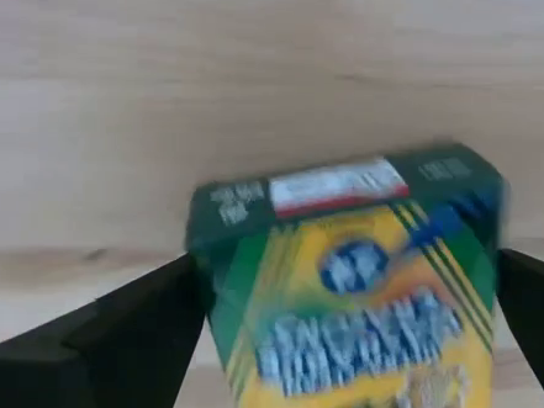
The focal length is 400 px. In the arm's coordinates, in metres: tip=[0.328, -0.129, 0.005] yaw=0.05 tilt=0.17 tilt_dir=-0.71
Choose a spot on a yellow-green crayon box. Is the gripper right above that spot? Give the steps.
Yellow-green crayon box: pixel (343, 249)
Where the gripper would land: (354, 269)
Error right in the picture ≈ -0.007 m
Error up in the picture ≈ 0.017 m
Picture right, in the arm's axes = (cos(yaw), sin(yaw)) = (cos(0.05), sin(0.05)) = (0.999, 0.050)
Picture up, in the arm's axes = (-sin(yaw), cos(yaw)) = (-0.050, 0.999)
Move = error right × picture right + error up × picture up = -0.007 × (0.999, 0.050) + 0.017 × (-0.050, 0.999) = (-0.008, 0.017) m
Target = tip + move = (0.328, -0.129) + (-0.008, 0.017) = (0.320, -0.112) m
Length of the move = √((-0.008)² + 0.017²) = 0.019 m
Lined up (within 0.02 m)? 0.019 < 0.02, so yes
